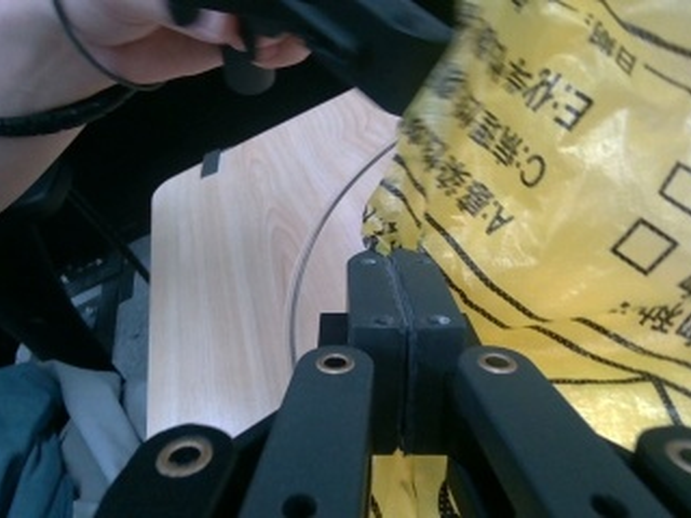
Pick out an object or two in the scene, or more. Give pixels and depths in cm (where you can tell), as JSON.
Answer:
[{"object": "wooden table", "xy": [227, 281], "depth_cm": 39.6}, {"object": "yellow printed bag", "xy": [646, 184]}]

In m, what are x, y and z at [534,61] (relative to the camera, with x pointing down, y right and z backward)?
(-0.052, 0.050, -0.123)

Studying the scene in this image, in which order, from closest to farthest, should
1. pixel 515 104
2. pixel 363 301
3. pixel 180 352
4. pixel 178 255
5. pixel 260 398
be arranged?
pixel 363 301 → pixel 515 104 → pixel 260 398 → pixel 180 352 → pixel 178 255

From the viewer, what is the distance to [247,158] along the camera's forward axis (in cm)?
51.7

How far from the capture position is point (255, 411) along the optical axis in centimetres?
30.4

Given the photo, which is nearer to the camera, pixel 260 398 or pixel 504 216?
pixel 504 216

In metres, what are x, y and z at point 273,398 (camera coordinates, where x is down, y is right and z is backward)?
(0.091, -0.047, -0.306)

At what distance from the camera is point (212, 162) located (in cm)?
53.8

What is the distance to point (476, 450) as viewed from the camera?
0.068m

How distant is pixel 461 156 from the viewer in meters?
0.130

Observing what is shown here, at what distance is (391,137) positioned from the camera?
453 millimetres

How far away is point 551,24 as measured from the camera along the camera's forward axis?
0.121m

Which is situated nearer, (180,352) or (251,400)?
(251,400)

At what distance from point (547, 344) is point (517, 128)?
0.060 metres

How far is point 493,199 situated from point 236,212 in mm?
360

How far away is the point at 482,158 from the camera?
13.0cm

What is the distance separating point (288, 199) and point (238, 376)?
181 millimetres

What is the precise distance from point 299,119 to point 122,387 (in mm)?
333
